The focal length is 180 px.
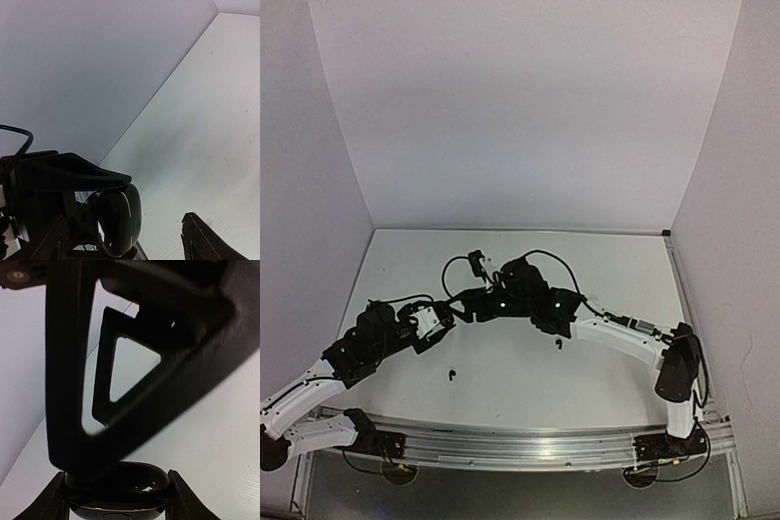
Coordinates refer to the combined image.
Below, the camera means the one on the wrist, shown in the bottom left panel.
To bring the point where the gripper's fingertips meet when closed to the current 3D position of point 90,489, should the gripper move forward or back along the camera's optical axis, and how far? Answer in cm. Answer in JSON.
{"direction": "back", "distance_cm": 2.5}

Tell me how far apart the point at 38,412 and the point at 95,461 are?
63.7 centimetres

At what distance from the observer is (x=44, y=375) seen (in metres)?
0.591

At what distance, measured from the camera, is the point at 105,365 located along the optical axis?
0.386 ft

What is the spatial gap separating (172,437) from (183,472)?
7.8 centimetres

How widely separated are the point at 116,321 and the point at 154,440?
31.3 centimetres

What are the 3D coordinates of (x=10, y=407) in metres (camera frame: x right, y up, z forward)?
(-0.390, -0.061, 0.510)

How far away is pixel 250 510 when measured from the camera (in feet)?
0.714

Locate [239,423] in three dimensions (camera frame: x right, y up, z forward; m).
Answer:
(0.217, -0.066, 0.316)

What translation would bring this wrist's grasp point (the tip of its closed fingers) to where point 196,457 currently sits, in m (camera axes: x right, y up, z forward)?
(0.133, -0.078, 0.226)

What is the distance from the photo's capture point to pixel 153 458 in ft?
1.172

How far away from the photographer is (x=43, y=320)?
539mm

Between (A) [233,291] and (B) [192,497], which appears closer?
(A) [233,291]

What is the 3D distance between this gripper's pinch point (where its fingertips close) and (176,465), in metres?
0.270

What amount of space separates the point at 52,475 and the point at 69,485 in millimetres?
448

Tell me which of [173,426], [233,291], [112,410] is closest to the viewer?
[233,291]

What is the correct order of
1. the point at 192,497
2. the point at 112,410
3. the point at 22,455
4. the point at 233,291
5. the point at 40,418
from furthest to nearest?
the point at 40,418
the point at 22,455
the point at 112,410
the point at 192,497
the point at 233,291

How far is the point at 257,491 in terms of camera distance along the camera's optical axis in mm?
231

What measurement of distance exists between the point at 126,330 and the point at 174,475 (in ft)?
0.294

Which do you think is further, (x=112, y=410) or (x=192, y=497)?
(x=112, y=410)

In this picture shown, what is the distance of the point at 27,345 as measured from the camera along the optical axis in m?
0.518

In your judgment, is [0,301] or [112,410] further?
[0,301]

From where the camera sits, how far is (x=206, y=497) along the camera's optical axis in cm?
26.6

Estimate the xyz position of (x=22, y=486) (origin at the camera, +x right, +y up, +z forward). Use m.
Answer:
(-0.331, -0.305, 0.450)

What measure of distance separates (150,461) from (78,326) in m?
0.359

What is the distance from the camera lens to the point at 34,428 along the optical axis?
596mm

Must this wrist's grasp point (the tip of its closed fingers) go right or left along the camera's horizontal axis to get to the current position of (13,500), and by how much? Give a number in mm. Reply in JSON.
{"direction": "left", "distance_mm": 358}
